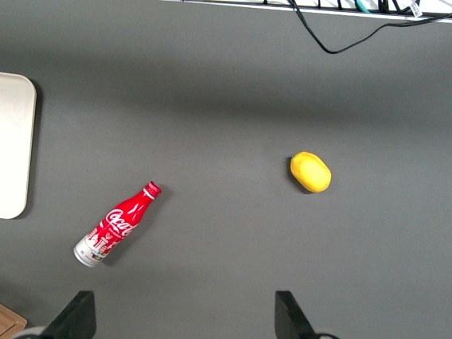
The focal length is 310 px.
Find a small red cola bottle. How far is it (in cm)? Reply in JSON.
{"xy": [120, 222], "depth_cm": 53.9}
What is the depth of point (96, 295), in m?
0.599
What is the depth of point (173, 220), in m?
0.588
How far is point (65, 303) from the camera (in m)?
0.602
